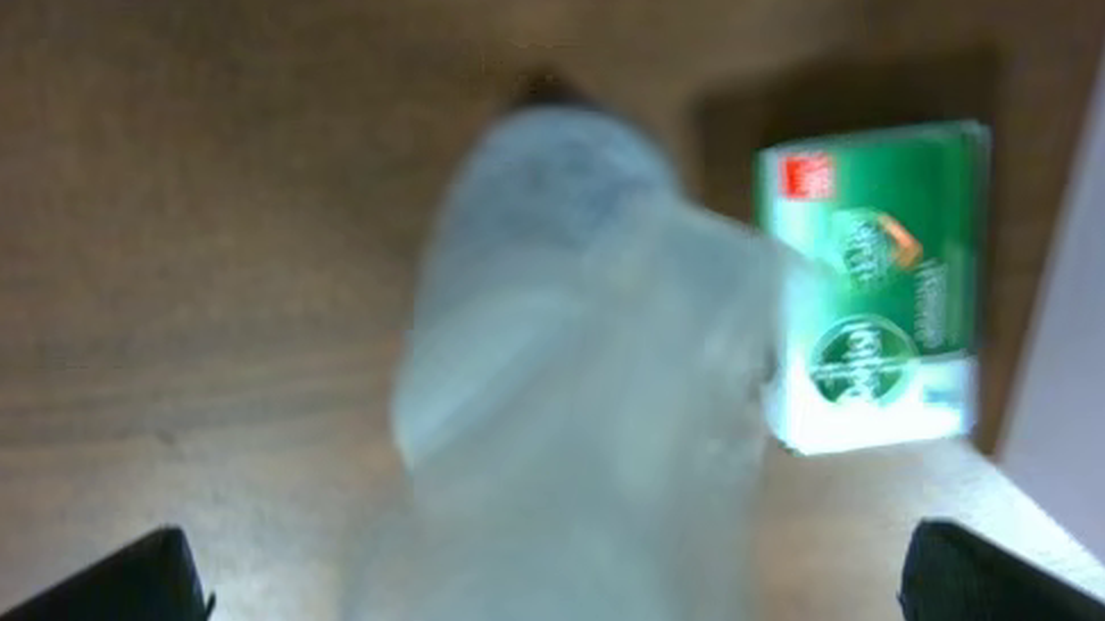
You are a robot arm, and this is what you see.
Query: Is the breadth of the green pack smaller than 2 centimeters? Write 1 for yes and 0 for no.
Result: 0
Query: Quick question, how long is the green pack, in cm?
Result: 8.7
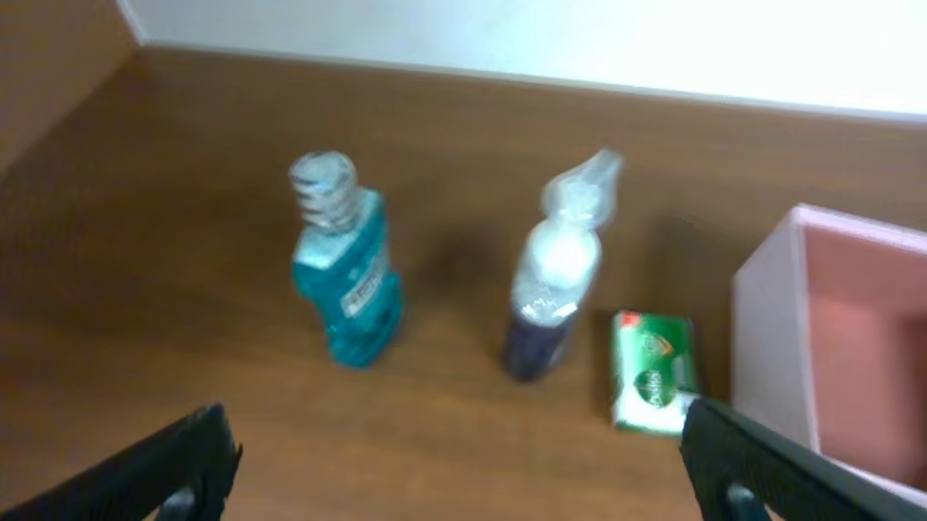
Query: Is the breadth of the teal bottle smaller than 8 centimeters? Write 1 for yes and 0 for no.
Result: 1
